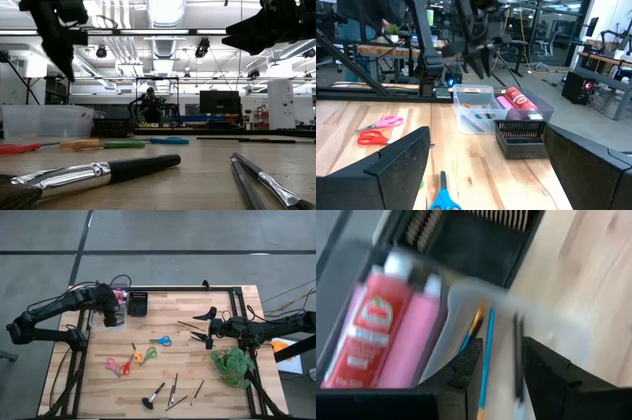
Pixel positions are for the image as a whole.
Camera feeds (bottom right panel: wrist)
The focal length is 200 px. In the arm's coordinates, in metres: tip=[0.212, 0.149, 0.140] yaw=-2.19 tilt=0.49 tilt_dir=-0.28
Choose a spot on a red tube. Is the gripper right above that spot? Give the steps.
Red tube: pixel (366, 330)
Where the gripper would land: (513, 338)
Gap right in the picture ≈ -0.143 m
Gap up in the picture ≈ 0.010 m
Picture right, in the arm's axes = (cos(yaw), sin(yaw)) = (cos(-2.19), sin(-2.19)) = (-0.580, -0.814)
Picture up, in the arm's axes = (-sin(yaw), cos(yaw)) = (0.814, -0.580)
Move = gap right * picture right + gap up * picture up = -0.143 * (-0.580, -0.814) + 0.010 * (0.814, -0.580) = (0.091, 0.111) m
Target = tip + move = (0.212, 0.149) + (0.091, 0.111) = (0.303, 0.260) m
Length of the move = sqrt(0.091^2 + 0.111^2) = 0.144 m
Lined up (within 0.02 m)? 0.144 >= 0.02, so no
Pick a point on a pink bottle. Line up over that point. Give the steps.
Pink bottle: pixel (409, 343)
Where the gripper would land: (513, 338)
Gap right in the picture ≈ -0.112 m
Gap up in the picture ≈ -0.003 m
Picture right, in the arm's axes = (cos(yaw), sin(yaw)) = (cos(-2.19), sin(-2.19)) = (-0.580, -0.814)
Picture up, in the arm's axes = (-sin(yaw), cos(yaw)) = (0.814, -0.580)
Move = gap right * picture right + gap up * picture up = -0.112 * (-0.580, -0.814) + (-0.003) * (0.814, -0.580) = (0.063, 0.093) m
Target = tip + move = (0.212, 0.149) + (0.063, 0.093) = (0.275, 0.242) m
Length of the move = sqrt(0.063^2 + 0.093^2) = 0.112 m
Lined up before moving (within 0.02 m)? 0.112 >= 0.02, so no
